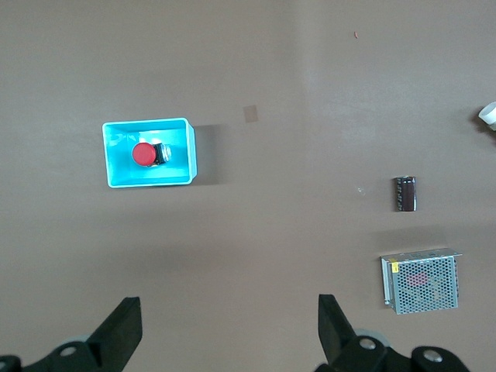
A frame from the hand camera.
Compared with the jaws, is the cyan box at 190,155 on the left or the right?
left
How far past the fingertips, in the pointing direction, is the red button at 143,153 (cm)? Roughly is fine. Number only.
33
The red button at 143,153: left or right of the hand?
left
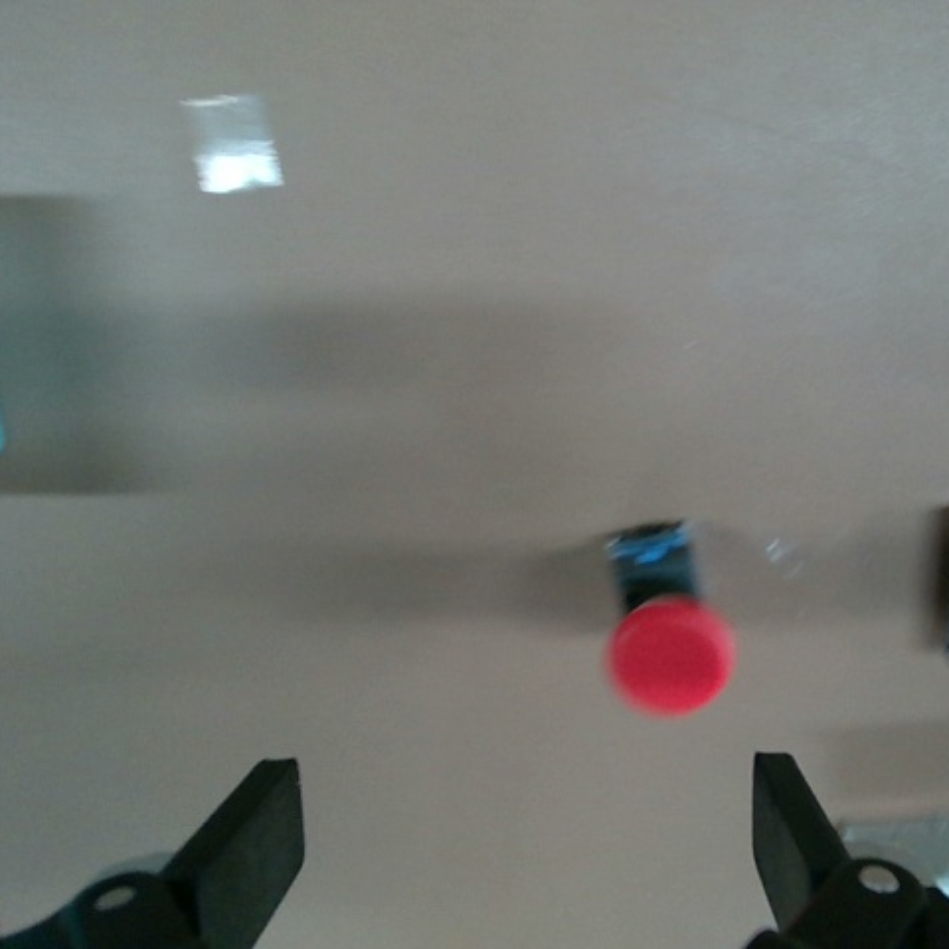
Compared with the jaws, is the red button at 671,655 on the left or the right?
right
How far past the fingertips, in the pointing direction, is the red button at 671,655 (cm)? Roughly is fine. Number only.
7
